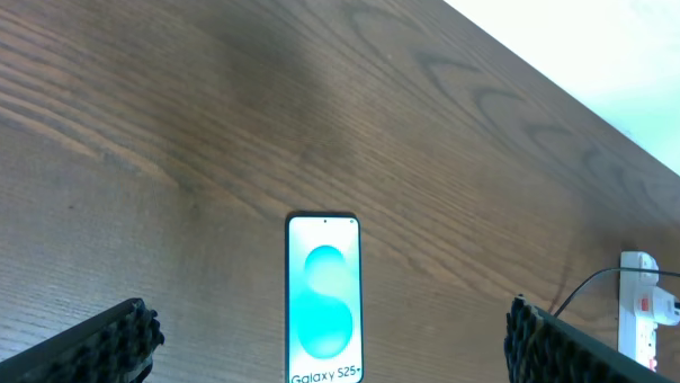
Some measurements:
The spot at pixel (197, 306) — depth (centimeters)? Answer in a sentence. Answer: The estimated depth of the spot at pixel (197, 306) from the camera is 29.3 cm.
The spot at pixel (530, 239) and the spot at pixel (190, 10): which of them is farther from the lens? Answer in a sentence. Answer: Of the spot at pixel (530, 239) and the spot at pixel (190, 10), the camera is farther from the spot at pixel (530, 239).
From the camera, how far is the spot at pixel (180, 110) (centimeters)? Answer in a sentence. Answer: The distance between the lens and the spot at pixel (180, 110) is 31.0 cm.
